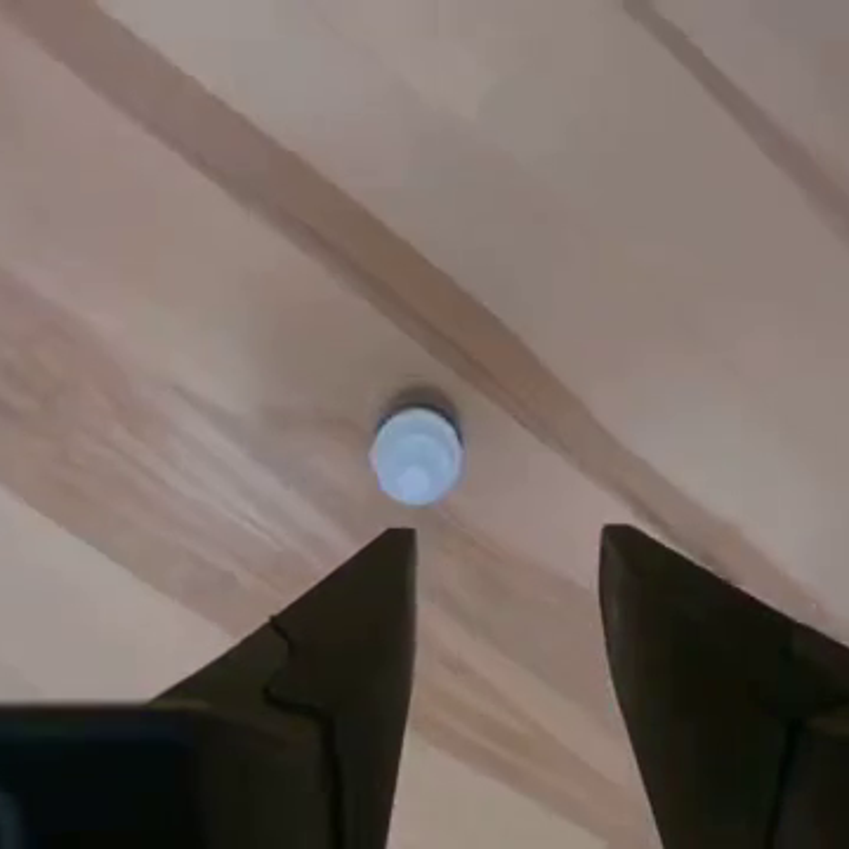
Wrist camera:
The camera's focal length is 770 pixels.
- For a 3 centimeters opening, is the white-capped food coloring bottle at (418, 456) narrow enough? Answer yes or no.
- yes
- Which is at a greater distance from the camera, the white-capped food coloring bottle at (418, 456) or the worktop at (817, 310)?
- the worktop
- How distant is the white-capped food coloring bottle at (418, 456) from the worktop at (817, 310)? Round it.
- 10 centimeters
